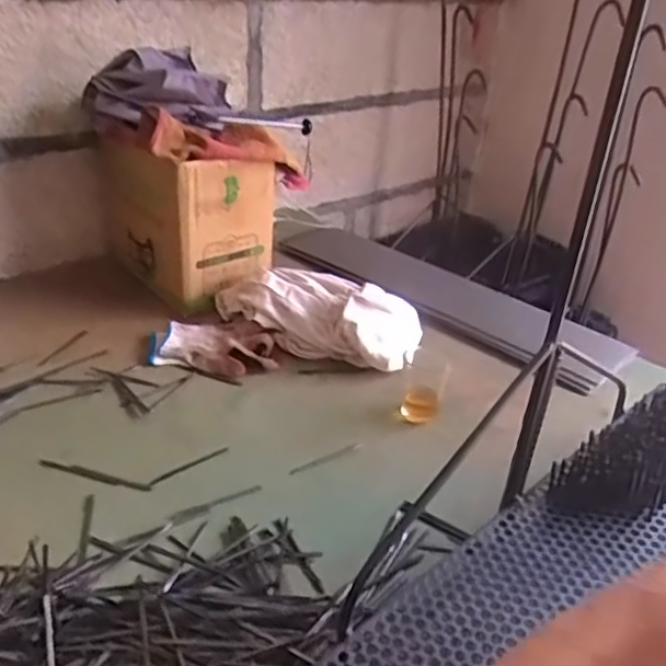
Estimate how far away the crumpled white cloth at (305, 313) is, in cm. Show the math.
Opposite edges: (214, 299), (422, 333)
True size ≈ 30.7 cm
Size in pixels = √((422 - 214)² + (333 - 299)²) = 211 px
Focal length ≈ 680 px
Depth = focal length · true size / size in pixels = 680 · 30.7 / 211 = 98.9 cm
